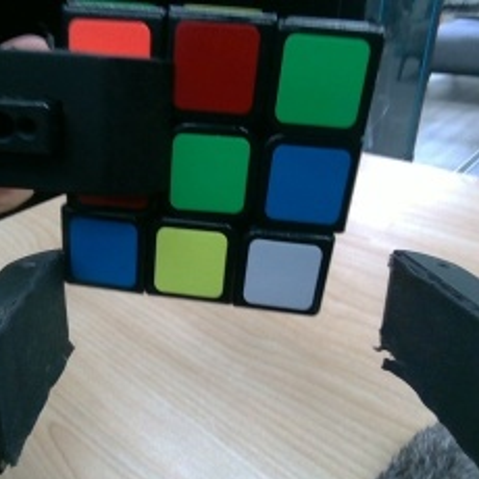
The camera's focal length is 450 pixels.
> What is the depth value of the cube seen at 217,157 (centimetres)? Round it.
7 centimetres.
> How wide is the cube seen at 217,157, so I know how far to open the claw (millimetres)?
12 millimetres.
